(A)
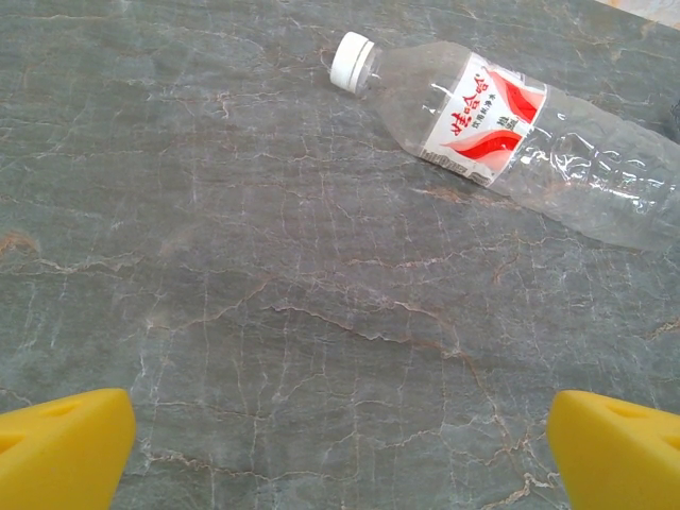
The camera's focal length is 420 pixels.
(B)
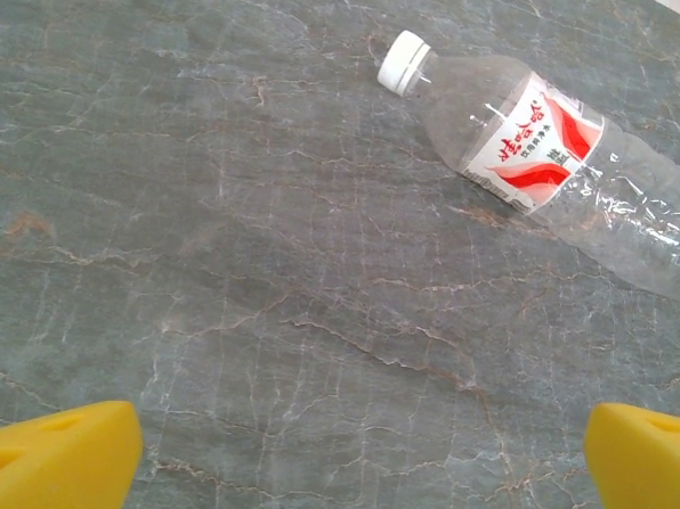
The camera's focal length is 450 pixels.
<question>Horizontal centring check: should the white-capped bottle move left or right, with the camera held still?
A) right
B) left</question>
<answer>B</answer>
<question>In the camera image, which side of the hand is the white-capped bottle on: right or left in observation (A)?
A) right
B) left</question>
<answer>A</answer>
